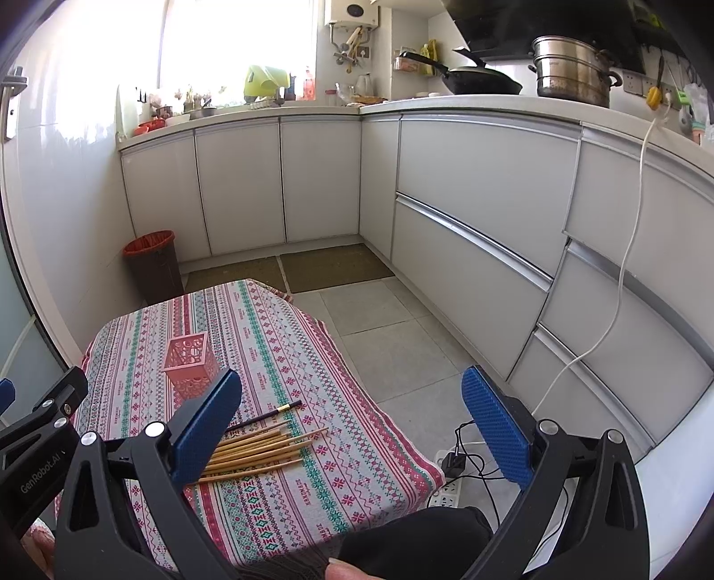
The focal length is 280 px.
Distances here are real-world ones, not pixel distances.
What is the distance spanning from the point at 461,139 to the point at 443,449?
0.815m

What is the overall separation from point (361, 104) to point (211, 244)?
105.9 centimetres

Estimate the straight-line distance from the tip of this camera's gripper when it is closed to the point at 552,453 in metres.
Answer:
0.095

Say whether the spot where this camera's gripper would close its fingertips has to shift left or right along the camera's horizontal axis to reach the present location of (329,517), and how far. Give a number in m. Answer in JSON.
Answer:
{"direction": "left", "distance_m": 0.030}

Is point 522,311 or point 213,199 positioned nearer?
point 522,311

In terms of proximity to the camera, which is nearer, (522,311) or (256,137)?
(522,311)

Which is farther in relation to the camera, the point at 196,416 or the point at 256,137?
the point at 256,137

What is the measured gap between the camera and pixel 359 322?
3.299 ft

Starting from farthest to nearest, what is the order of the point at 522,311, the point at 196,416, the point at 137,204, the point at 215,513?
the point at 137,204 > the point at 522,311 > the point at 215,513 > the point at 196,416

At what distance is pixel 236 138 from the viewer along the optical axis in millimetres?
1021

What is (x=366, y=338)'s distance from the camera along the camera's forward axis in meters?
0.933

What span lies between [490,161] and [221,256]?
4.203 ft

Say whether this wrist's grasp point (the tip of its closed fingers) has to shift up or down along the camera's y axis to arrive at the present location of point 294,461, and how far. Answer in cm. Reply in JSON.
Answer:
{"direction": "down", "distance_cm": 19.5}

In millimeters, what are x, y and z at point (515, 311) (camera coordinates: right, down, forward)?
(400, 40, 591)

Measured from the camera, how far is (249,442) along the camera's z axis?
1.132ft

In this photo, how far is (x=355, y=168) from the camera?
1.299m

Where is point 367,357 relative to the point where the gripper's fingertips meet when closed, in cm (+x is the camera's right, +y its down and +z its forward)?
(4.7, 16.2, 72.9)

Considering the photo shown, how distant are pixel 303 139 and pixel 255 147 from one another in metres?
0.225

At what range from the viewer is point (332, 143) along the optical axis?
1188 mm

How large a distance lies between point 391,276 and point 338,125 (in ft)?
2.568

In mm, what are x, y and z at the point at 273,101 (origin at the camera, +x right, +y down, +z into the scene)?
(-465, -1143, 1288)

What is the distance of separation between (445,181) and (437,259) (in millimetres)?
261

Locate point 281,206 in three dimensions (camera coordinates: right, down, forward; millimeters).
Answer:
(-350, -438, 1287)

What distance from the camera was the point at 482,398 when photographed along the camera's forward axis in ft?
0.297

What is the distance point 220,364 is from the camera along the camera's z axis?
47.5 centimetres

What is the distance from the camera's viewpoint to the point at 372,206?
50.40 inches

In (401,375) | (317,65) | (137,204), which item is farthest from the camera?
(317,65)
